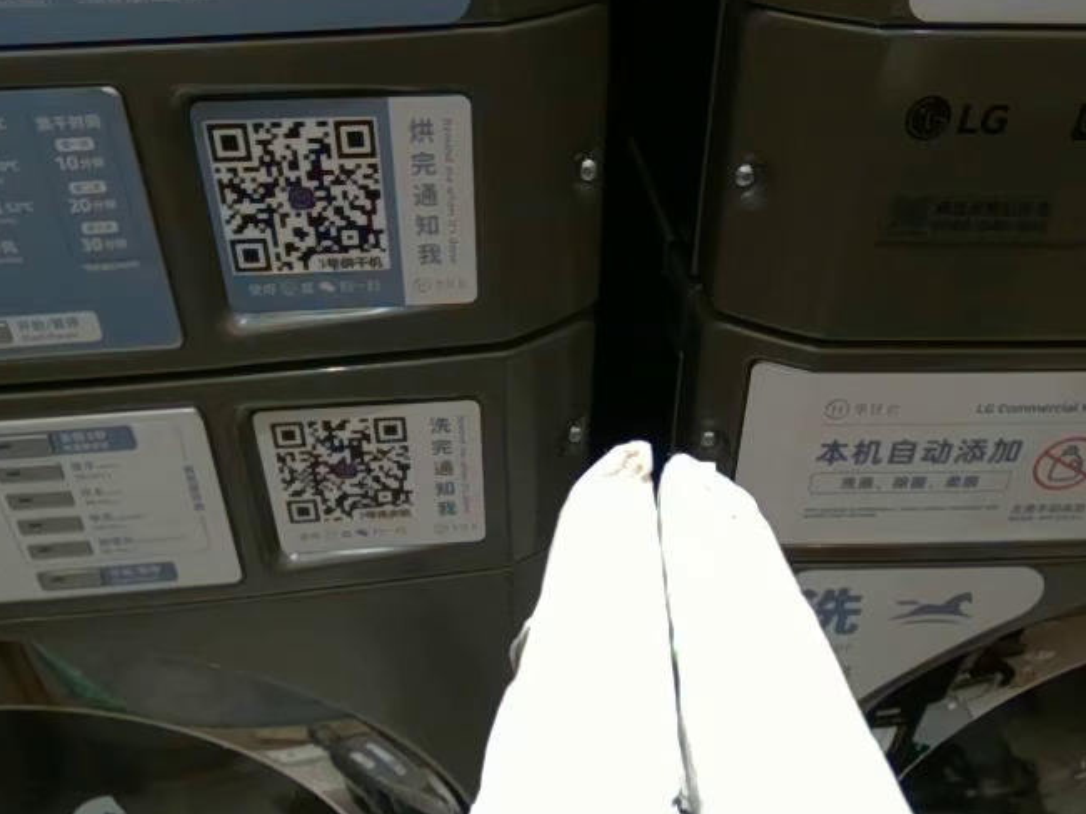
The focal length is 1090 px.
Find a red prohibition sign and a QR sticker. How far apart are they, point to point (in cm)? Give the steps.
Red prohibition sign: at (1068, 461), depth ≈ 53.9 cm
QR sticker: at (297, 164), depth ≈ 40.7 cm
Gap in the image plane ≈ 36.6 cm
Depth gap = 53.9 - 40.7 = 13.2 cm
Total distance = √(gap in the image plane² + depth gap²) = √(36.6² + 13.2²) = 38.9 cm
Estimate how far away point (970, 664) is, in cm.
65.7
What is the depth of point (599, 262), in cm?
48.8
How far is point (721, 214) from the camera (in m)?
0.470
